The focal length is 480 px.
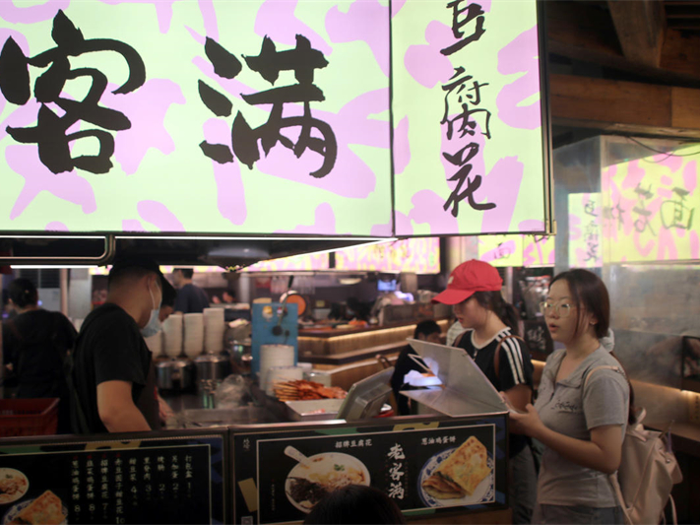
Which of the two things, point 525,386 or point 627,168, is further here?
point 627,168

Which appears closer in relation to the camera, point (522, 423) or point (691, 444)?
point (522, 423)

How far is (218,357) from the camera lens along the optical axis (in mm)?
5207

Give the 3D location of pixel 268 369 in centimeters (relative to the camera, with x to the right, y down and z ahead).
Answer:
(-64, 84, 379)

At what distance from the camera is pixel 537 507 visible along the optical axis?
2117mm

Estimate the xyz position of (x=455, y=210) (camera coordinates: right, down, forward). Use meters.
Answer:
(0.38, -0.19, 1.75)

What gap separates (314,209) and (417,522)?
107 cm

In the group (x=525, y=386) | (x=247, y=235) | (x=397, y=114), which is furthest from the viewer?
(x=525, y=386)

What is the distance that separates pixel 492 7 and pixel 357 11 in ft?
2.02

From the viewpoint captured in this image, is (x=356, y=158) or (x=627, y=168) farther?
(x=627, y=168)

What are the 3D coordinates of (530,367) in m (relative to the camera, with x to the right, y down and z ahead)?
(0.95, 0.56, 2.56)

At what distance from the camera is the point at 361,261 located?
8210mm

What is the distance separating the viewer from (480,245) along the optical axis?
6585 millimetres

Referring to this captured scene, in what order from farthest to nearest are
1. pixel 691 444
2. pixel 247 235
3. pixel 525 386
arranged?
pixel 691 444, pixel 525 386, pixel 247 235

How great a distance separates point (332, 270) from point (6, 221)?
7.37m

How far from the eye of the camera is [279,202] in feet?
4.62

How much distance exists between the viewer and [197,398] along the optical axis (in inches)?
184

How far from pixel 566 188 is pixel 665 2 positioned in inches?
61.0

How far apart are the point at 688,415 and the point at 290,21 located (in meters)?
4.74

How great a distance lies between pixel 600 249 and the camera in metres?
4.18

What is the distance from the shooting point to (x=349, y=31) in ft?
4.93

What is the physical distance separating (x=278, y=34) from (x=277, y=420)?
2.36 m

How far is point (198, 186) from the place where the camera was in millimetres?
1348
